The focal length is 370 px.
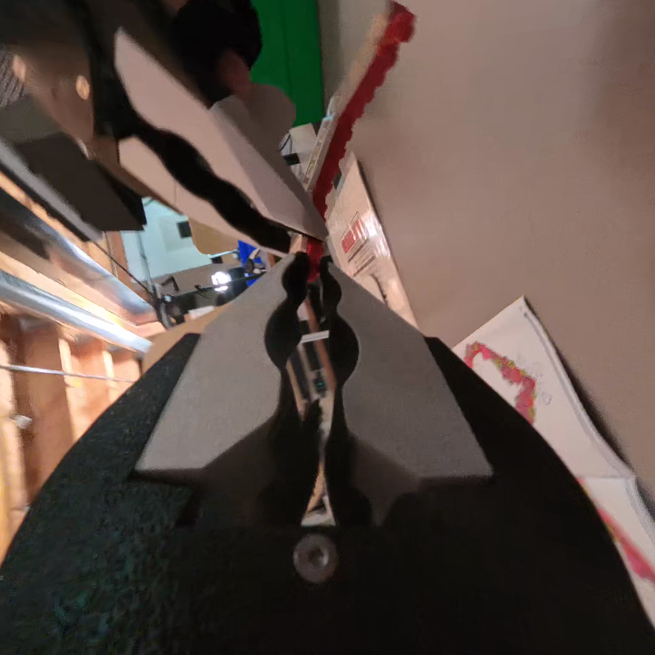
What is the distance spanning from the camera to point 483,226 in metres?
0.29

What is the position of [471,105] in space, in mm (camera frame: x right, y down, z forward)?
(103, -162, 259)

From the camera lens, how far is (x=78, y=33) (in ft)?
0.39

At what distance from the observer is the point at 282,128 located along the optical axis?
0.508 ft

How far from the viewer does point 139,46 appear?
117 millimetres

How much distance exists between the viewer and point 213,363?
0.284 ft

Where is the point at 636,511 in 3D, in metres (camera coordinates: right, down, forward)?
(0.183, 0.108, 0.236)

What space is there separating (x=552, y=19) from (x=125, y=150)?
230 millimetres

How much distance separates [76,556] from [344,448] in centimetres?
4.5

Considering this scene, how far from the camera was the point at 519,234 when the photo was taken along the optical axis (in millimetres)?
258

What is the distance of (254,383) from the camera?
8.2 cm

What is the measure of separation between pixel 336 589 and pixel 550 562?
3.2 centimetres

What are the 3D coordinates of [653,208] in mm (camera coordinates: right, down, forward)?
(154, -58, 177)

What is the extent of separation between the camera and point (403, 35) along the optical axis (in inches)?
4.42

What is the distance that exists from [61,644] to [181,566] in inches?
0.54

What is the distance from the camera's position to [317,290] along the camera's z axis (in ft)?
0.44
